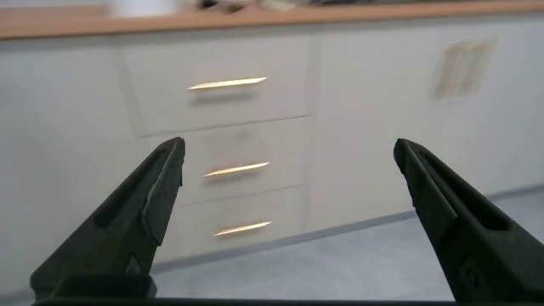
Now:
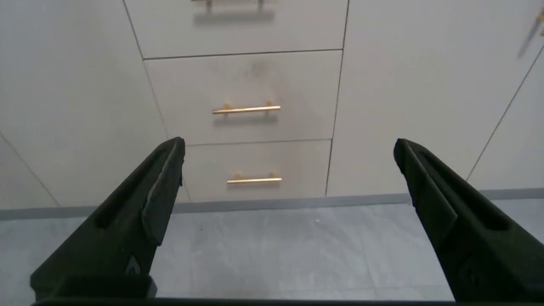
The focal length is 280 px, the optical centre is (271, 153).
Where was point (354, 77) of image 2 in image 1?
[318, 135]
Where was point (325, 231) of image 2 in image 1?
[304, 264]
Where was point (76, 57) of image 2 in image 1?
[76, 141]
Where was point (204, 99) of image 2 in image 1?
[196, 164]
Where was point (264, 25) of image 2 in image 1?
[248, 103]
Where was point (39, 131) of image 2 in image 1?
[23, 213]
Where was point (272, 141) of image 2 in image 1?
[254, 193]
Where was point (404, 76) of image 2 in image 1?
[354, 130]
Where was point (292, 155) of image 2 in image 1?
[272, 202]
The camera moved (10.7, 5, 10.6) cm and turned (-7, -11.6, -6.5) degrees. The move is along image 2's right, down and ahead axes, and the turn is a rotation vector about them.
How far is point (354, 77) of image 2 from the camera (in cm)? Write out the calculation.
Same point in image 1: (318, 135)
Lens distortion: small
With the camera's turn undone = (318, 135) rotated by (7, 11.6, 6.5) degrees = (384, 107)
Shift in x = 384 − 354 = 30 px
Pixels from centre = 384 − 271 = 113 px
Depth = (focal length × move right − pixels from centre × move ahead) ÷ shift = (280 × 10.7 − 113 × 10.6) ÷ 30 = (2996 − 1197.8) ÷ 30 = 1798.2 ÷ 30 = 59.9 cm
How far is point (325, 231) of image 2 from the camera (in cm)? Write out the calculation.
Same point in image 1: (304, 264)
Lens distortion: small
With the camera's turn undone = (304, 264) rotated by (7, 11.6, 6.5) degrees = (350, 236)
Shift in x = 350 − 325 = 25 px
Pixels from centre = 350 − 271 = 79 px
Depth = (focal length × move right − pixels from centre × move ahead) ÷ shift = (280 × 10.7 − 79 × 10.6) ÷ 25 = (2996 − 837.4) ÷ 25 = 2158.6 ÷ 25 = 86.3 cm
